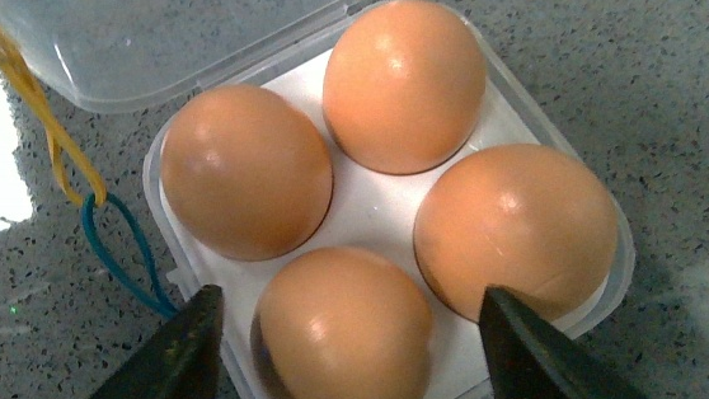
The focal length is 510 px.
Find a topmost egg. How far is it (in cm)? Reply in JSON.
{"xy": [405, 74], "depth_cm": 11.6}
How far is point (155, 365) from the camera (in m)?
0.07
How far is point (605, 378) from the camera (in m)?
0.07
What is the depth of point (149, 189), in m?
0.14
